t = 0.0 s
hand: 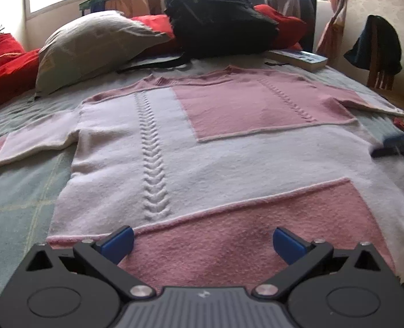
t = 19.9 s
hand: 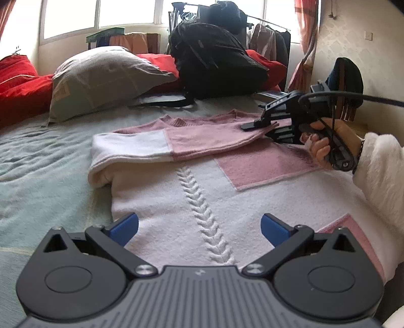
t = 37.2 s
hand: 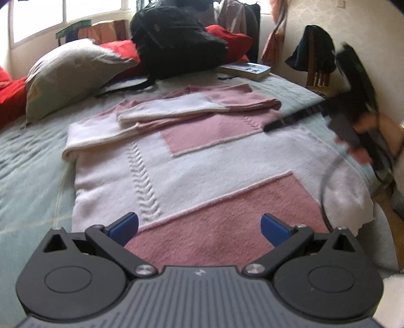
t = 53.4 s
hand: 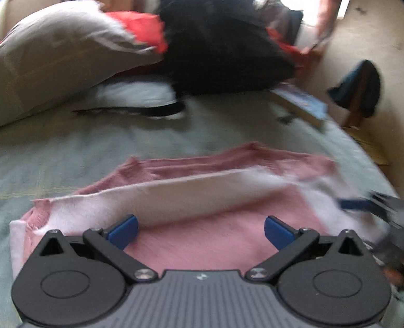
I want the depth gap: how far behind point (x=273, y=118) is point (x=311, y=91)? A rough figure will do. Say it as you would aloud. one hundred twenty-one centimetres
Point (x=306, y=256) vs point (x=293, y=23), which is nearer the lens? point (x=306, y=256)
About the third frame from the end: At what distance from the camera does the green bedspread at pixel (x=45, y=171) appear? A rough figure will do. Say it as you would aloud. twenty-four centimetres
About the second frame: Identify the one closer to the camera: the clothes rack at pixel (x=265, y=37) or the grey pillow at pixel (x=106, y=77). the grey pillow
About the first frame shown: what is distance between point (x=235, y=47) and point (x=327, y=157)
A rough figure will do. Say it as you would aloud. fifty-six centimetres
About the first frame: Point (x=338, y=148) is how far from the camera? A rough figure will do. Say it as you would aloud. twenty-four centimetres
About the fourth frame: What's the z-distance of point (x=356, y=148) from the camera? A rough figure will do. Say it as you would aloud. fifty-three centimetres
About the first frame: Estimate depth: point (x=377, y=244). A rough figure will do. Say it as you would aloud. fourteen centimetres
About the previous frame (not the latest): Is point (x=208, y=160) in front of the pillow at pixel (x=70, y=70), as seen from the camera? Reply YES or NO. YES
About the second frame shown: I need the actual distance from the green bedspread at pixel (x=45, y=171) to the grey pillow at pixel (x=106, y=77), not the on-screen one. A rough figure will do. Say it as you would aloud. forty centimetres
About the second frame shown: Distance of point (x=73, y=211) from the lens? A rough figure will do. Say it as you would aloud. nineteen centimetres
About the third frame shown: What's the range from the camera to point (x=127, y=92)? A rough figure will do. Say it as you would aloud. fifty-three centimetres
